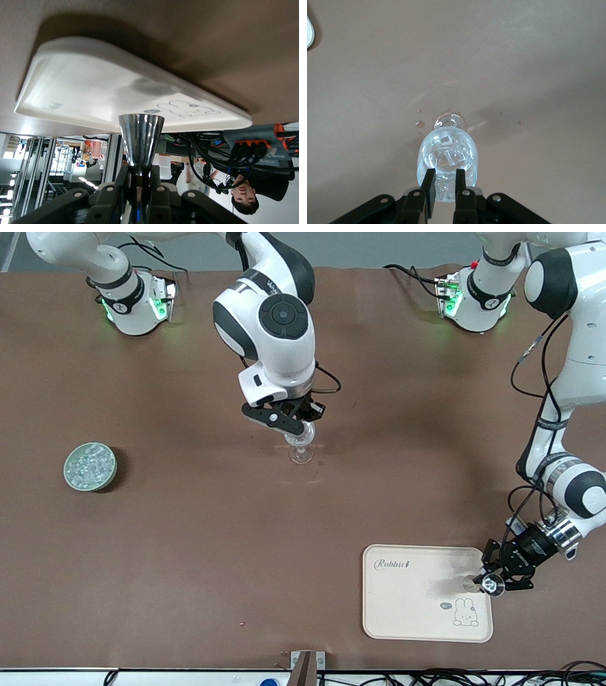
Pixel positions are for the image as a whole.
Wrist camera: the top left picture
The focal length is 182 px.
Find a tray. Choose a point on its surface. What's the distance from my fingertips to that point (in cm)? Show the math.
Where the fingertips would meet: pixel (139, 182), depth ~ 16.4 cm
Tray: pixel (93, 80), depth ~ 14.8 cm
Ahead = object depth - fingertip depth = 14.8 - 16.4 = -1.6 cm
Right of the fingertips ~ -3.7 cm
Down from the fingertips ~ -9.0 cm
Straight-line distance = sqrt(ahead**2 + right**2 + down**2) = sqrt((-1.6)**2 + (-3.7)**2 + (-9.0)**2) = 9.9 cm
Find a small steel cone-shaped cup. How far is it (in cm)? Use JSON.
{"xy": [140, 135], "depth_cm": 13.7}
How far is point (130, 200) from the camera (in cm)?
13.7
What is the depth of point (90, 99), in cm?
21.1
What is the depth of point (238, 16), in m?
0.07
